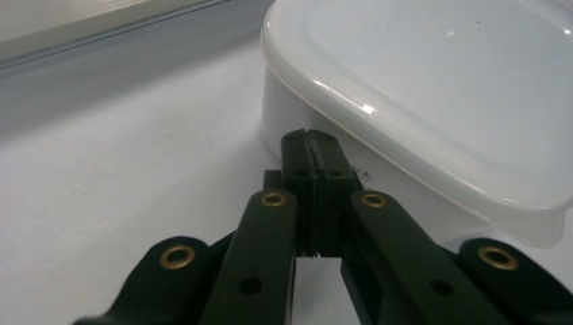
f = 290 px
between pixel 330,233 and pixel 141,290 which is further from camera
A) pixel 141,290
B) pixel 330,233
-> B) pixel 330,233
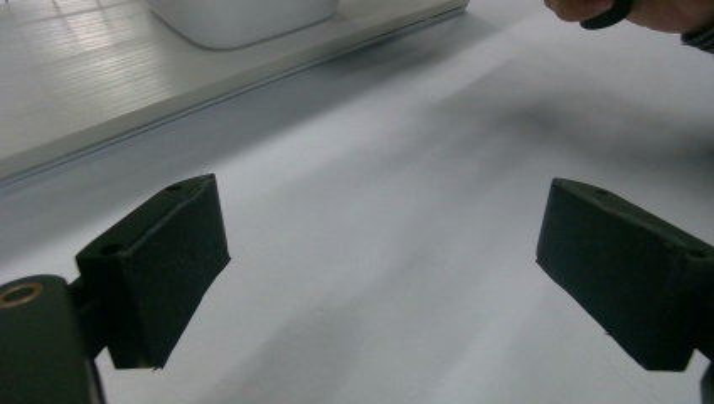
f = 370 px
between pixel 485,216 and pixel 411,324 which is further from camera
A) pixel 485,216
B) pixel 411,324
-> A) pixel 485,216
